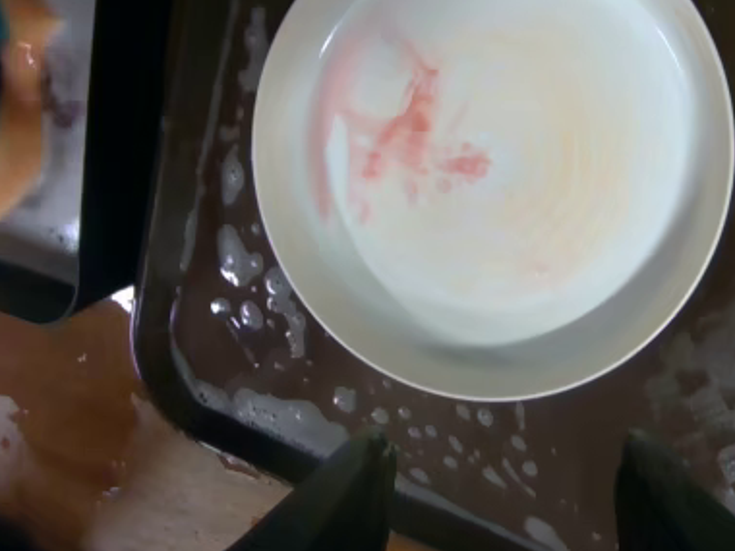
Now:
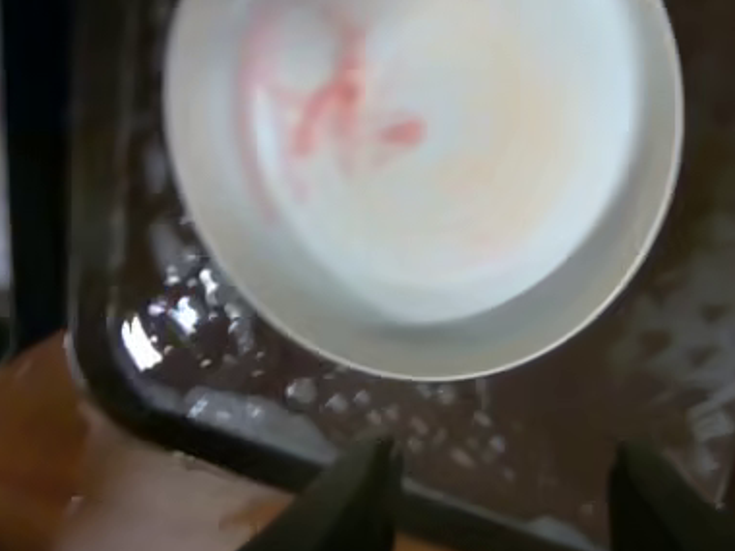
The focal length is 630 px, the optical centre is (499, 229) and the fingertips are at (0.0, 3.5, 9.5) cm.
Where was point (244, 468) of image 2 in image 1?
[277, 470]
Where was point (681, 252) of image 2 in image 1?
[723, 296]
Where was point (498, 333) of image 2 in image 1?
[540, 361]
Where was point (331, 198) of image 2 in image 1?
[392, 219]
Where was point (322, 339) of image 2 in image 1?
[370, 352]
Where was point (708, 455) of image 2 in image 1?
out of view
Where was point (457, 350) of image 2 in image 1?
[499, 374]
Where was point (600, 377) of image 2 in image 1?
[637, 411]
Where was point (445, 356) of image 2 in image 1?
[487, 379]
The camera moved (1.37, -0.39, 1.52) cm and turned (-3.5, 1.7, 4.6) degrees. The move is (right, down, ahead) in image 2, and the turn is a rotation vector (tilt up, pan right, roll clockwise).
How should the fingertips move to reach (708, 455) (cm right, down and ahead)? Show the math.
Match in image 1: out of view, so can't triangulate
Estimated depth ≈ 23.8 cm
Right of the camera = (x − centre x) × depth / focal length = (708 − 499) × 23.8 / 630 = 7.9 cm
Down from the camera = (y − centre y) × depth / focal length = (455 − 229) × 23.8 / 630 = 8.5 cm
From the fingertips = (right, down, depth) − fingertips = (7.9, 8.5, 23.8) − (0.0, 3.5, 9.5) = (7.9, 5.0, 14.3) cm
Between the fingers? no
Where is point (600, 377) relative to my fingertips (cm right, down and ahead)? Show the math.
Match in image 1: (637, 411)
Lens distortion: small
With the camera's turn undone = (637, 411) rotated by (3.5, -1.7, -4.6) degrees = (628, 358)
Parallax in x = 628 − 600 = 28 px
Pixels from centre = 628 − 499 = 129 px
Depth = (focal length × move right − pixels from centre × move ahead) / parallax = (630 × 1.37 − 129 × 1.52) / 28 = (863.1 − 196.08) / 28 = 667.02 / 28 = 23.8 cm
Right of the camera = (x − centre x) × depth / focal length = (600 − 499) × 23.8 / 630 = 3.8 cm
Down from the camera = (y − centre y) × depth / focal length = (377 − 229) × 23.8 / 630 = 5.6 cm
From the fingertips = (right, down, depth) − fingertips = (3.8, 5.6, 23.8) − (0.0, 3.5, 9.5) = (3.8, 2.1, 14.3) cm
Between the fingers? no
